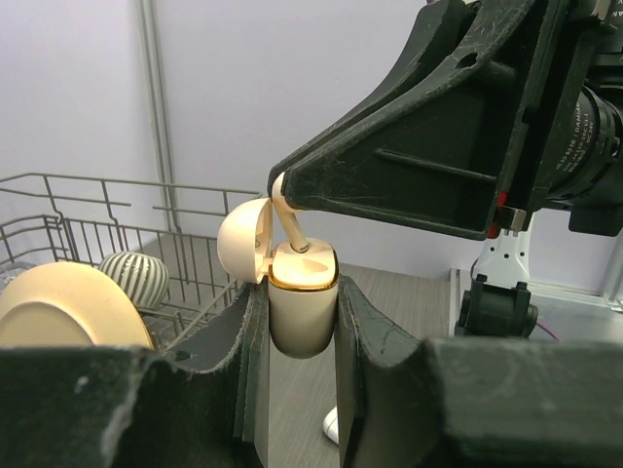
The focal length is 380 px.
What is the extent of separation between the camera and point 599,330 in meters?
0.65

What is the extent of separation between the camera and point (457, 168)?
0.14 metres

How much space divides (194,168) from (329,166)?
2.941 ft

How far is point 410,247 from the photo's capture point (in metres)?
0.84

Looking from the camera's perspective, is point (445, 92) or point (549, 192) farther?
point (549, 192)

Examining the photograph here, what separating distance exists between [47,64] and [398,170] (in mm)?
775

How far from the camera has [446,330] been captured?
640 mm

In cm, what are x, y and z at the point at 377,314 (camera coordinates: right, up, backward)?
(1.7, -2.1, -10.1)

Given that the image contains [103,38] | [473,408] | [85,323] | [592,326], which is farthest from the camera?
[103,38]

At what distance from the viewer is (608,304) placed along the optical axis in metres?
0.71

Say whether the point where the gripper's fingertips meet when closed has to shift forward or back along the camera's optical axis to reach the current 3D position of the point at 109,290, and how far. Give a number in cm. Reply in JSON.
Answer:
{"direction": "forward", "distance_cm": 18.8}

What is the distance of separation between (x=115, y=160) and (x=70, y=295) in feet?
1.94

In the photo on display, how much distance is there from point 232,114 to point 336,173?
2.658 ft

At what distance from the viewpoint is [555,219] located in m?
0.73

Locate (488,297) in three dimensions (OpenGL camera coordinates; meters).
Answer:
(0.221, -0.077, -0.477)

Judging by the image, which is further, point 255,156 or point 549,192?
point 255,156

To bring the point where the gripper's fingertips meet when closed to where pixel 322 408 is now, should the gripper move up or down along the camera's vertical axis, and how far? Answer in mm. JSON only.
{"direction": "down", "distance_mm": 200}

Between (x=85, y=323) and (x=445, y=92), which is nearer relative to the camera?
(x=445, y=92)

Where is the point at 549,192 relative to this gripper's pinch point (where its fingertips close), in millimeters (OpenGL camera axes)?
(119, 39, -35)

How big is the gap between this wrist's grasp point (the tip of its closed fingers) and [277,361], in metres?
0.45

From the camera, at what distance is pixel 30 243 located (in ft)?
2.19

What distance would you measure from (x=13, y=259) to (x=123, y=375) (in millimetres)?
780

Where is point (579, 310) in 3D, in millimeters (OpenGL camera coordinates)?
(496, -138, -701)

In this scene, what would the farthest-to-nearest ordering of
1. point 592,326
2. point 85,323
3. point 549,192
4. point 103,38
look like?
point 103,38 > point 592,326 > point 85,323 > point 549,192

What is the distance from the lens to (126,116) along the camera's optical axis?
848 mm

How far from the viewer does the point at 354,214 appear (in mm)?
140

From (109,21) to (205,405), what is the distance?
0.94 metres
